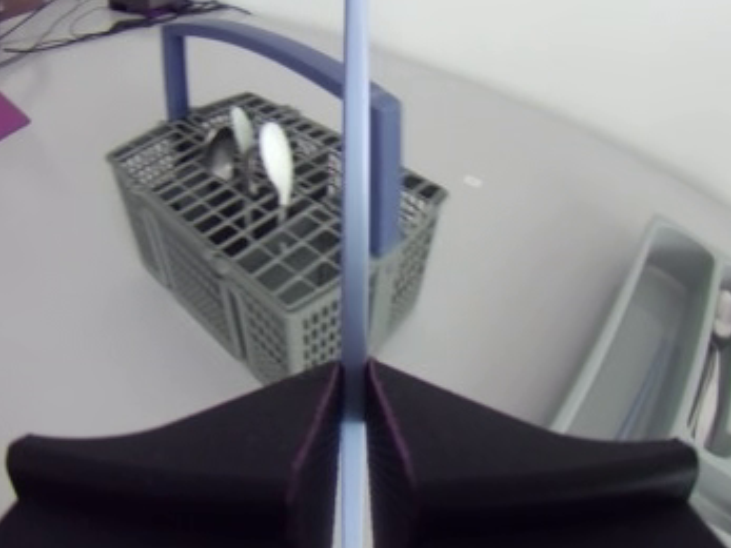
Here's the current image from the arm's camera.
Relative to the camera, pixel [595, 60] sits at a depth of 60.3 cm.
From the viewpoint of this photo, pixel [439, 123] is 62.9 cm away.
The 3D distance between pixel [441, 175] and pixel [357, 325] comes to 46.4 cm.
The camera's distance to pixel [441, 175] comes out to 54.0 cm.
Between pixel [102, 342] and pixel [338, 207], the greater distance from the camera belongs to pixel [102, 342].
Between pixel [357, 325] and the organizer seen at [717, 397], the one more in the foreground is pixel [357, 325].
From where the picture was taken, pixel [723, 331] is about 37.8 cm away.
Pixel [723, 331] and the organizer seen at [717, 397] are 8.0 cm apart.
